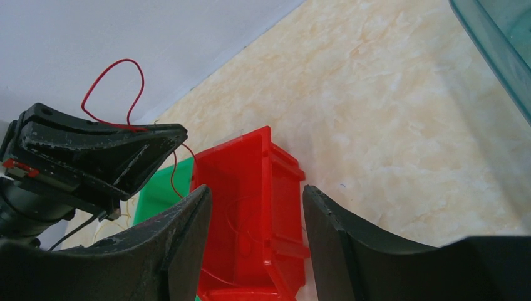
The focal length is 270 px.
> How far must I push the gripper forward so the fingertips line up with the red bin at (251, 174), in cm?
14.0 cm along the approach axis.
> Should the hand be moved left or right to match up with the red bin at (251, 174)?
It's left for the red bin at (251, 174).
